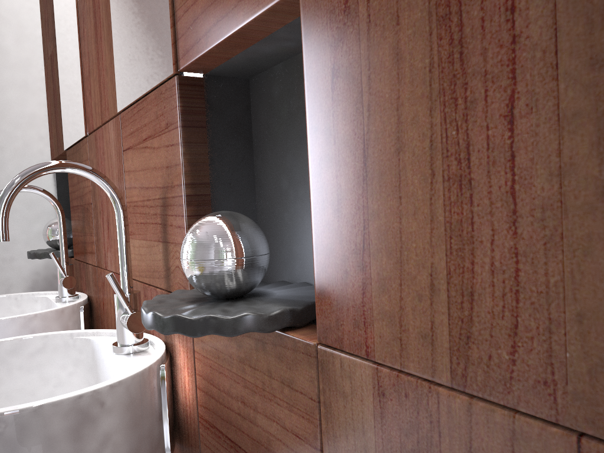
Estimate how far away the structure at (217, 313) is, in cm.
61.9
